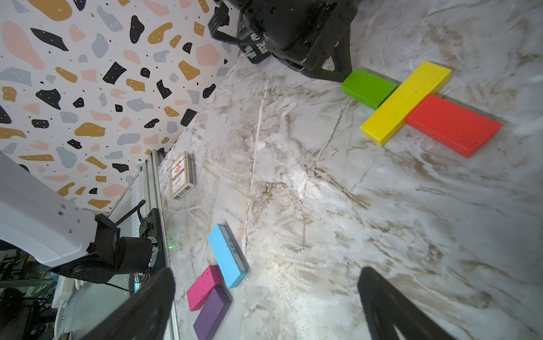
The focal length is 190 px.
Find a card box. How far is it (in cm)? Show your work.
Position in the image: (182, 174)
Opposite edges: (182, 196), (183, 152)
Size in the image = sqrt((183 - 182)**2 + (196 - 152)**2) = 44 px
Actual size ~ 9.6 cm
Depth = focal length * actual size / size in the image = 190 * 9.6 / 44 = 41.5 cm
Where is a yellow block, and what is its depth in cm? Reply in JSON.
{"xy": [405, 102], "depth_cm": 20.0}
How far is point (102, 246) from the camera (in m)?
0.321
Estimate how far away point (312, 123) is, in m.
0.277
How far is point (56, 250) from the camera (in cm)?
27.0
